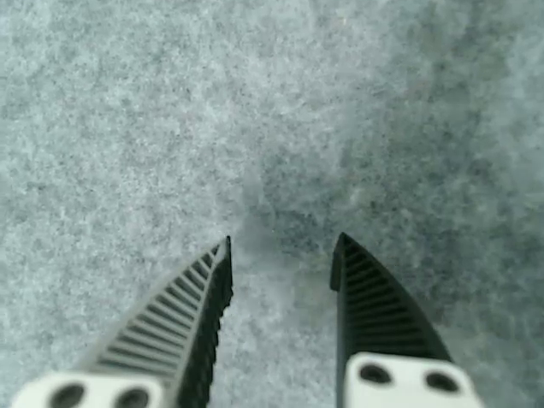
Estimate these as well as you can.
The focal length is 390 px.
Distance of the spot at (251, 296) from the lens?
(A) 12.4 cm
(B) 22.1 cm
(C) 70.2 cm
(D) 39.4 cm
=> A
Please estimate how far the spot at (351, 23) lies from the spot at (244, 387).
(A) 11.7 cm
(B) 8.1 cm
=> A
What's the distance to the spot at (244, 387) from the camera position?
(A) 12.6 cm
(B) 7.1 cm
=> A
